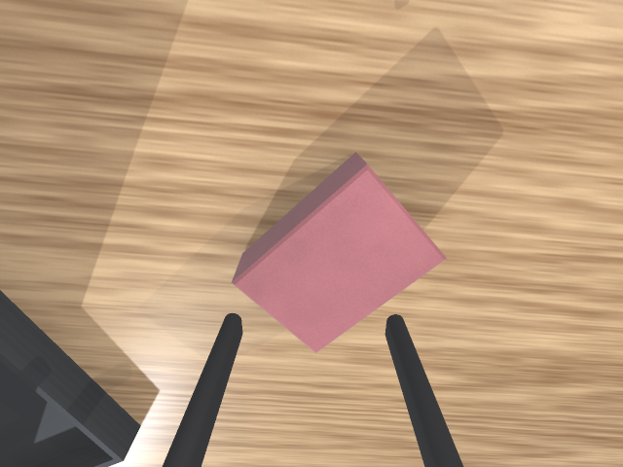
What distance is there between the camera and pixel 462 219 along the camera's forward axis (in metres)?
0.160

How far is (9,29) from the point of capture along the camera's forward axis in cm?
12.5

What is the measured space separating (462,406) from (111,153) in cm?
25.0

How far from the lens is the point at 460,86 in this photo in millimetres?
137

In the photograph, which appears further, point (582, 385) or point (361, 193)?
point (582, 385)

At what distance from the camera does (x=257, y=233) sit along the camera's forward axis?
0.527 ft

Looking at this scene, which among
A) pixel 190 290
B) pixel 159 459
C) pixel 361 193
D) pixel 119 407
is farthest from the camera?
pixel 159 459

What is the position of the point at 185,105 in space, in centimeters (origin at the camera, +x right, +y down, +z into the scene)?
(-5.3, -5.4, 13.7)

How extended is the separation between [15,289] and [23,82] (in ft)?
0.347

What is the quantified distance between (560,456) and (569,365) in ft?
0.297

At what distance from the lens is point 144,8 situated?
12.3 centimetres

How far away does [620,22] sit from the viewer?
0.423ft

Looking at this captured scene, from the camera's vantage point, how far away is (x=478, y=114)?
14.1cm

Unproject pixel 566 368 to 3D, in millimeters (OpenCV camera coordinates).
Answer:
(159, 84, 201)

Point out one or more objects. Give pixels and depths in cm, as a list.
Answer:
- block (336, 256): 13.2 cm

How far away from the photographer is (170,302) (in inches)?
6.89

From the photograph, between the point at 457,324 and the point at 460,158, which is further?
the point at 457,324

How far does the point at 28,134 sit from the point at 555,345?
0.970 ft
